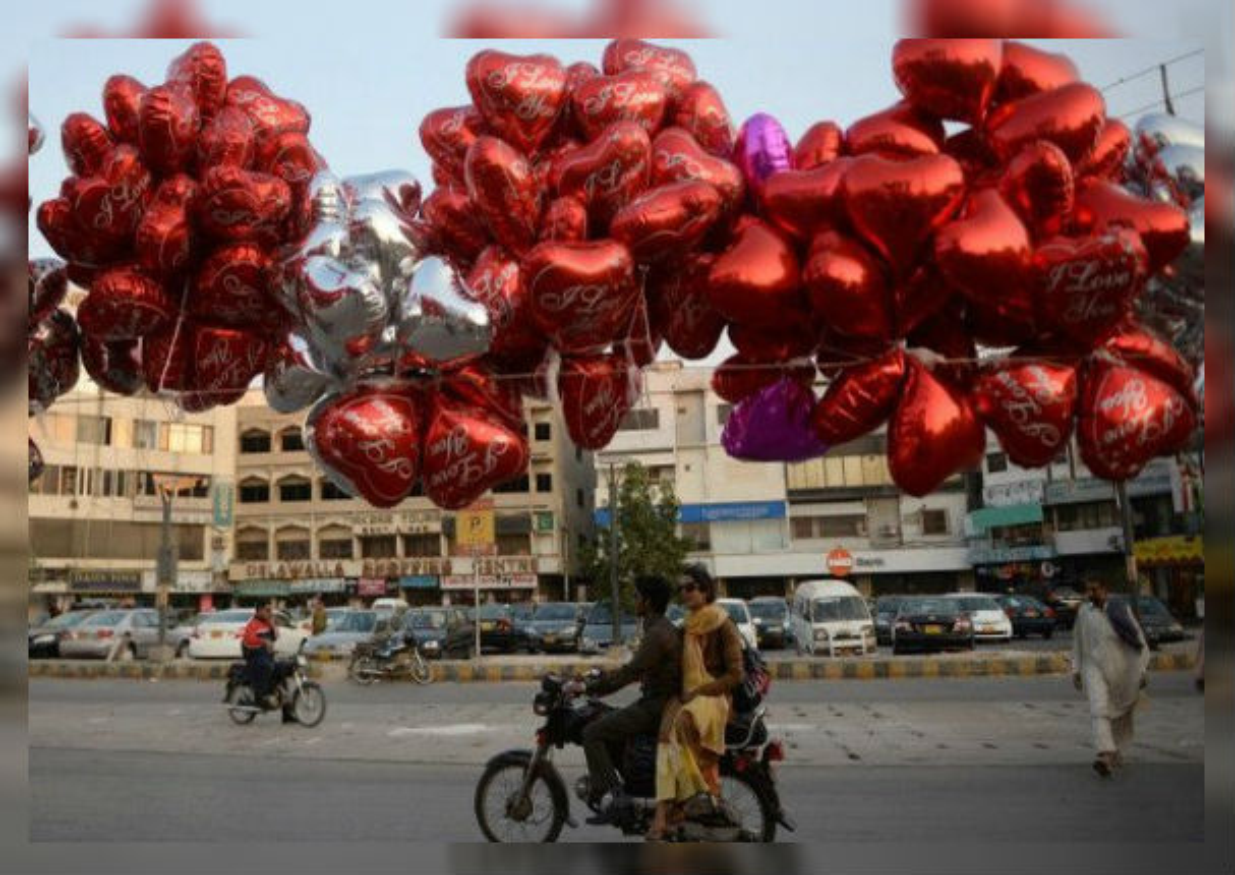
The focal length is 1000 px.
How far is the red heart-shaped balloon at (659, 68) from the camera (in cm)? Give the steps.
Opposite edges: (604, 50), (699, 80)
Physical span ≈ 33.3 cm
Apparent span = sqrt((699 - 604)^2 + (80 - 50)^2) = 100 px
Distance = focal length * physical span / apparent span = 1000 * 33.3 / 100 = 333.0 cm
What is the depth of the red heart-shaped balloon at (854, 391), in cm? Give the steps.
Opposite edges: (812, 417), (905, 380)
Physical span ≈ 31.0 cm
Apparent span = sqrt((905 - 812)^2 + (417 - 380)^2) = 100 px
Distance = focal length * physical span / apparent span = 1000 * 31.0 / 100 = 310.0 cm
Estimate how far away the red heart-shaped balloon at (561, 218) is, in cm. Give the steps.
Opposite edges: (542, 220), (587, 219)
Physical span ≈ 14.1 cm
Apparent span = sqrt((587 - 542)^2 + (220 - 219)^2) = 45 px
Distance = focal length * physical span / apparent span = 1000 * 14.1 / 45 = 313.3 cm
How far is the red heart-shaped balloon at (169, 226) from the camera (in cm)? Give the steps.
Opposite edges: (166, 178), (165, 279)
Physical span ≈ 34.5 cm
Apparent span = sqrt((166 - 165)^2 + (279 - 178)^2) = 101 px
Distance = focal length * physical span / apparent span = 1000 * 34.5 / 101 = 341.6 cm
